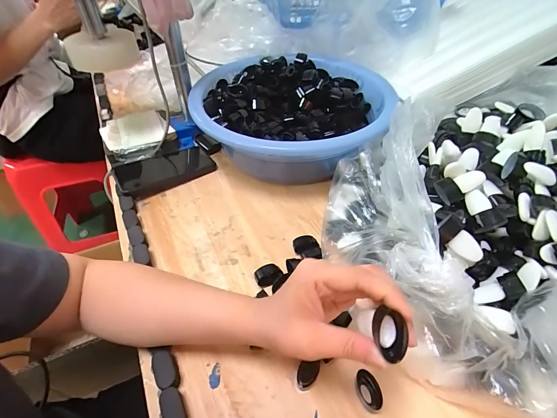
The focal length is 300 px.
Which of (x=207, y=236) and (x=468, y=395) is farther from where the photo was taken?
(x=207, y=236)

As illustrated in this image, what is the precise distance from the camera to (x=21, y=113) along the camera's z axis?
74.9 centimetres

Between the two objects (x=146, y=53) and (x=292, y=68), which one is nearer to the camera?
(x=292, y=68)

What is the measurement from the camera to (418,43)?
0.65 metres

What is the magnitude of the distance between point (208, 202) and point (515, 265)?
409mm

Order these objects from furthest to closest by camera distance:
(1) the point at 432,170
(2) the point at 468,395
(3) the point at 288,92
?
(3) the point at 288,92
(1) the point at 432,170
(2) the point at 468,395

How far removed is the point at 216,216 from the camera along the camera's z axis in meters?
0.47

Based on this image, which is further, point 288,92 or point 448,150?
point 288,92

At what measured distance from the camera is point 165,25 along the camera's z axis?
1.395 feet

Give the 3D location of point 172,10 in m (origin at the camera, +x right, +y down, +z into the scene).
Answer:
(-0.145, -0.271, 0.414)

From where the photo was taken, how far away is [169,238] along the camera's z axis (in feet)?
1.43

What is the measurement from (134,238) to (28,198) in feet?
2.53

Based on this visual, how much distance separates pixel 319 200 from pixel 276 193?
74 millimetres

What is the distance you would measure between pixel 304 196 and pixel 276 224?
0.257 ft

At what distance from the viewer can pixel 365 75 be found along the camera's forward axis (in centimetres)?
59.8

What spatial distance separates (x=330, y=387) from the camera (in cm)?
29.6

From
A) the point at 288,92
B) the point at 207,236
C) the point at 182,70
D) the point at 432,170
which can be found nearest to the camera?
the point at 432,170

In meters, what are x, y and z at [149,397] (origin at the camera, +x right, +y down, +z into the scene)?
(-0.125, 0.182, 0.293)

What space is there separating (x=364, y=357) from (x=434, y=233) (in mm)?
144

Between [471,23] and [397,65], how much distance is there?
0.573ft

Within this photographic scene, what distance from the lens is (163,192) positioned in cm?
50.0

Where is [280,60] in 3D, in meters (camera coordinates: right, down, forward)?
(0.005, -0.326, 0.662)

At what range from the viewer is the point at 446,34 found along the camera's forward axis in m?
0.68
